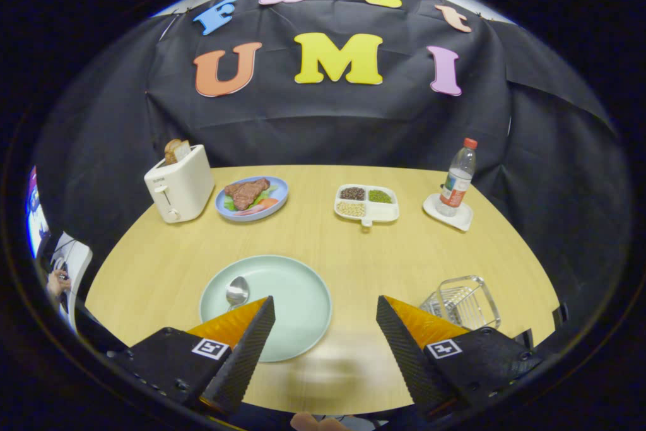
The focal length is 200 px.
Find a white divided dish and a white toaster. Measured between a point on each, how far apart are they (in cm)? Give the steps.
White divided dish: at (380, 211), depth ≈ 47.5 cm
White toaster: at (178, 182), depth ≈ 35.7 cm
Difference in the image plane ≈ 46.7 cm
Depth difference = 47.5 − 35.7 = 11.8 cm
Straight-line distance = √(difference in the image plane² + depth difference²) = √(46.7² + 11.8²) = 48.2 cm
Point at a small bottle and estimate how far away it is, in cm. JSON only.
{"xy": [462, 168], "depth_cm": 39.2}
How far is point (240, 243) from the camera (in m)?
0.396
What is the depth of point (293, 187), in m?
0.603
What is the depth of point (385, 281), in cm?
32.6
